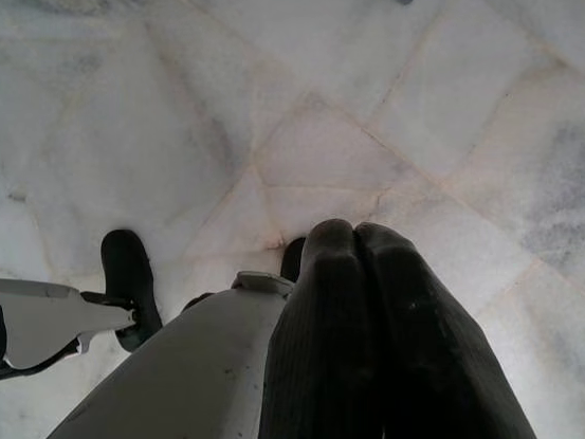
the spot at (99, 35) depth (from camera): 28.0 inches
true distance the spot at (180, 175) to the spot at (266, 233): 6.6 inches
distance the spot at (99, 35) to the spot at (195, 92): 7.7 inches
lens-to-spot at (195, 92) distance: 26.9 inches
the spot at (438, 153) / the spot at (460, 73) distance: 5.0 inches
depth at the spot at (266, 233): 26.0 inches
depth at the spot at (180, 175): 27.0 inches
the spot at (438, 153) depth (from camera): 24.6 inches
